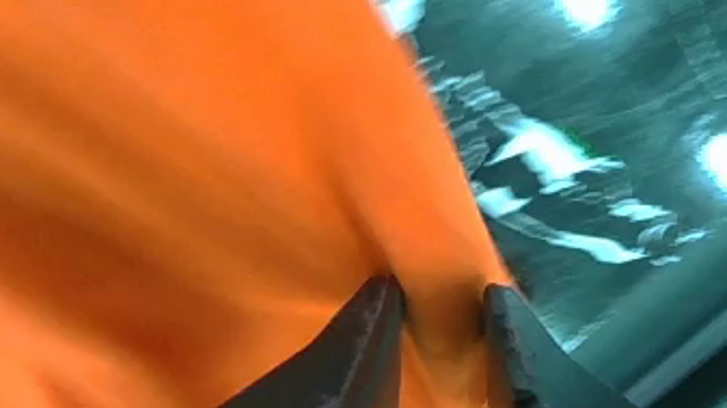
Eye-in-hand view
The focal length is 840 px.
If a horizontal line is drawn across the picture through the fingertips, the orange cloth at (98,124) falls above it.
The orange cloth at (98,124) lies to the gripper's left.
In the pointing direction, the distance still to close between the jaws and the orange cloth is 0.6cm.
